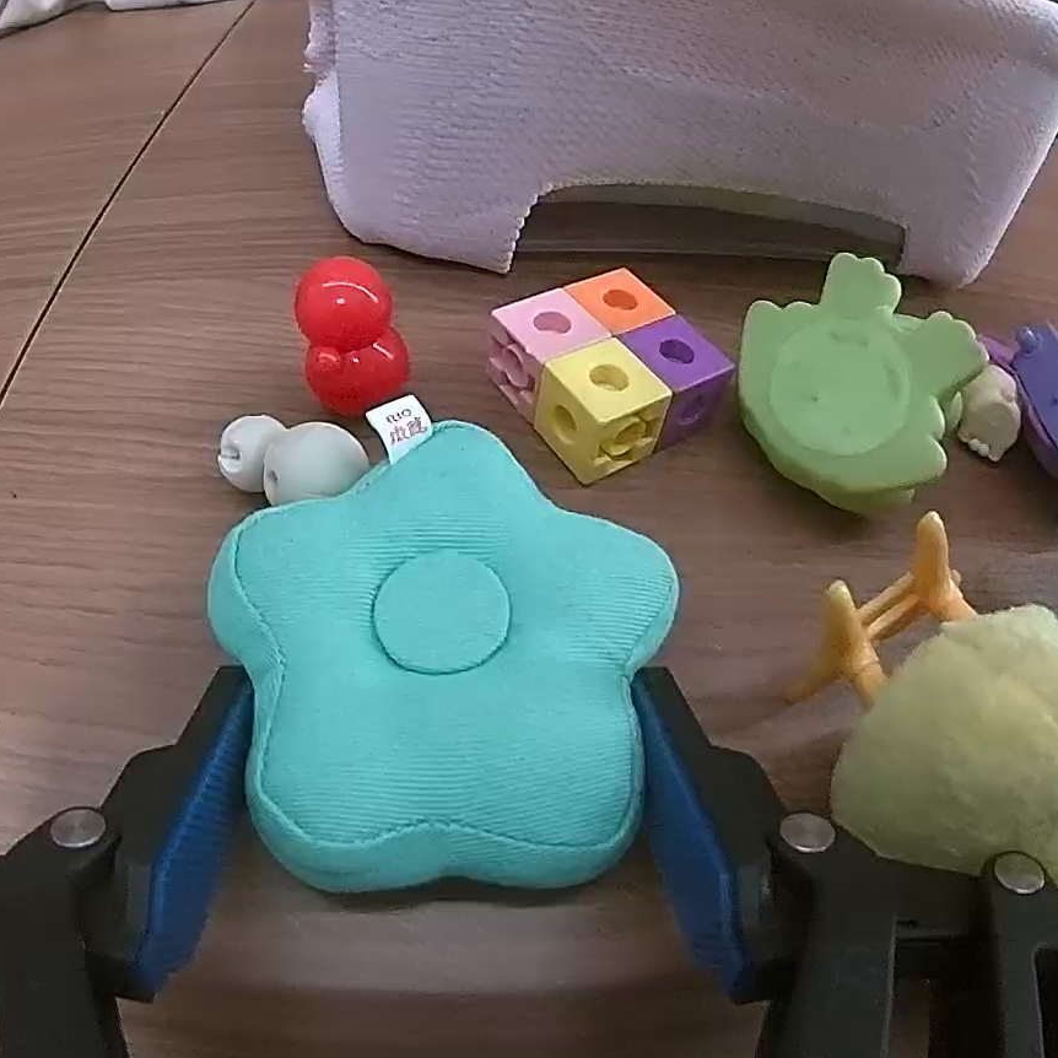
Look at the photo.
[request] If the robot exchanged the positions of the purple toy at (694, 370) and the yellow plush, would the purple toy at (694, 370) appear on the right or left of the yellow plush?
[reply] right
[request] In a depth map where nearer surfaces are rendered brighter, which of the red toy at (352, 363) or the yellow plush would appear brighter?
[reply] the yellow plush
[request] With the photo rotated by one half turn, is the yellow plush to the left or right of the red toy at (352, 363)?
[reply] left
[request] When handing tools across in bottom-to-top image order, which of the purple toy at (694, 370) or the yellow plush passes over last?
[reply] the purple toy
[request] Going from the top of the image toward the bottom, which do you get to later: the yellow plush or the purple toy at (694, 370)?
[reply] the yellow plush
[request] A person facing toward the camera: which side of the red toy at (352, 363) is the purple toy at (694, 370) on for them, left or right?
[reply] left
